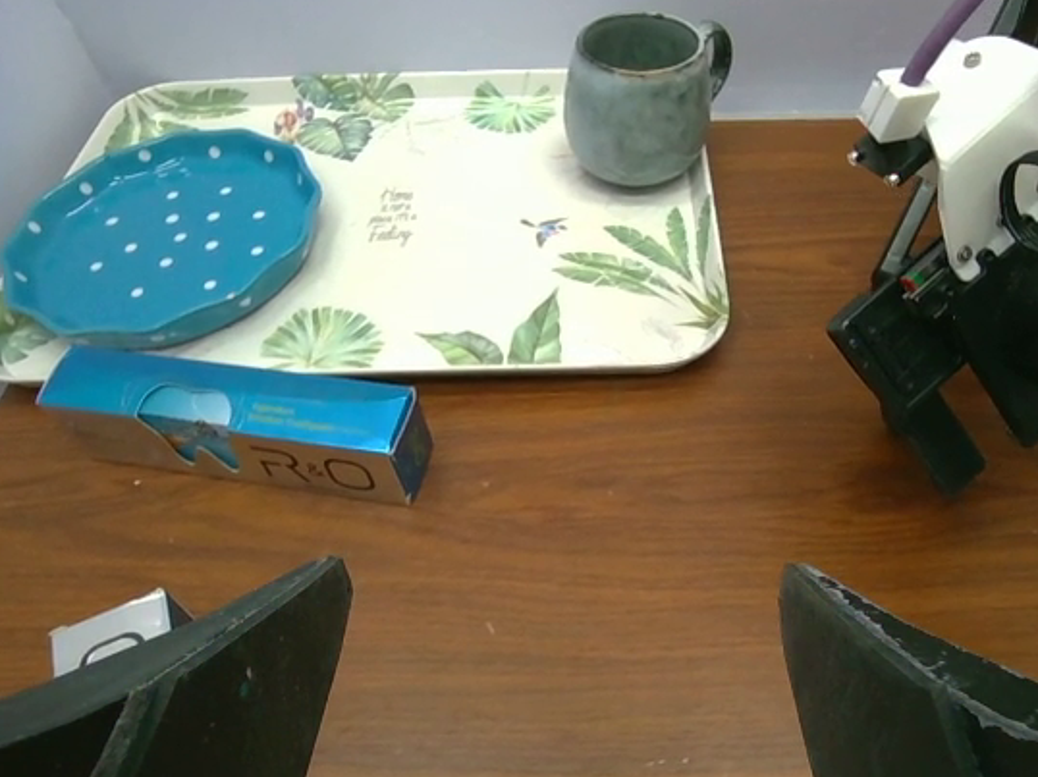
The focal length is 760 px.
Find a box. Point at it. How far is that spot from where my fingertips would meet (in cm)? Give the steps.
Where the fingertips would meet: at (560, 583), depth ≈ 14.8 cm
Box: at (305, 432), depth ≈ 35.4 cm
Forward = object depth − fingertip depth = 35.4 − 14.8 = 20.6 cm
Right of the fingertips ≈ -13.2 cm
Down from the fingertips ≈ -3.7 cm
Straight-line distance = √(forward² + right² + down²) = √(20.6² + (-13.2)² + (-3.7)²) = 24.7 cm
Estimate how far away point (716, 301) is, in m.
0.45
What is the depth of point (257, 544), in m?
0.38
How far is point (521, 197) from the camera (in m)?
0.52
